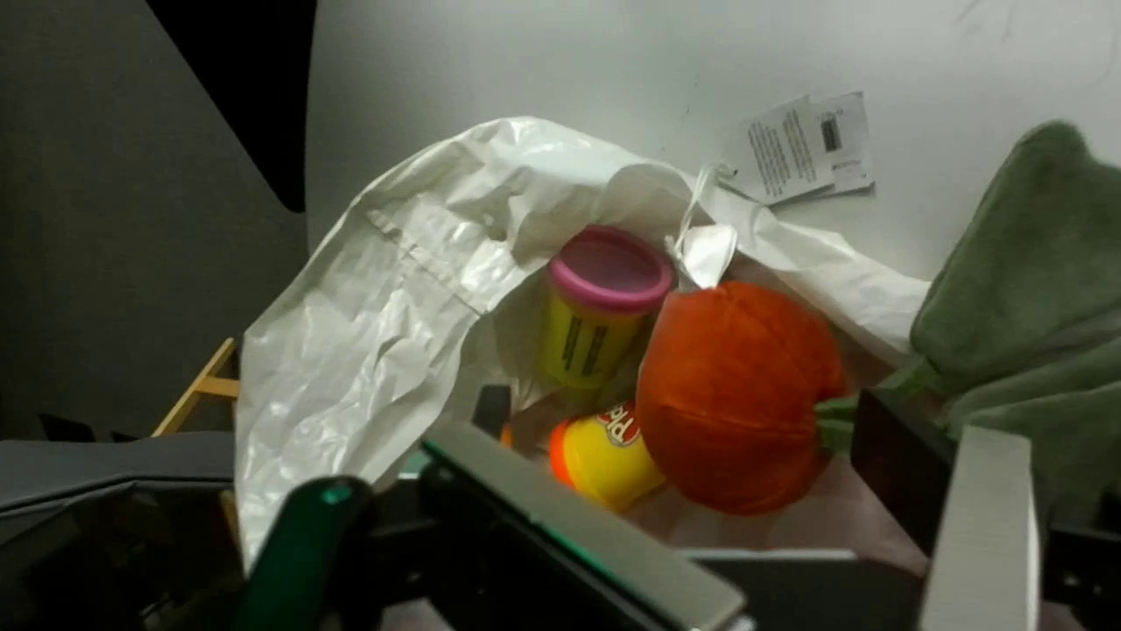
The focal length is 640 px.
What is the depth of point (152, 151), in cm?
222.5
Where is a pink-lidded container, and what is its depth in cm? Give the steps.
Position in the image: (586, 341)
Opposite edges: (548, 283), (635, 339)
Apparent span = sqrt((635 - 548)^2 + (339 - 283)^2) = 103 px
Physical span ≈ 4.3 cm
Distance = focal length * physical span / apparent span = 640 * 4.3 / 103 = 26.7 cm
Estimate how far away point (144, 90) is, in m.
2.14
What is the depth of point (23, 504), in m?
1.30
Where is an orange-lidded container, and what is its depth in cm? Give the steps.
Position in the image: (614, 459)
Opposite edges: (584, 418), (624, 510)
Apparent span = sqrt((624 - 584)^2 + (510 - 418)^2) = 100 px
Physical span ≈ 4.2 cm
Distance = focal length * physical span / apparent span = 640 * 4.2 / 100 = 26.9 cm
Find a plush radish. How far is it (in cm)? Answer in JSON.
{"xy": [736, 394], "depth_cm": 20.4}
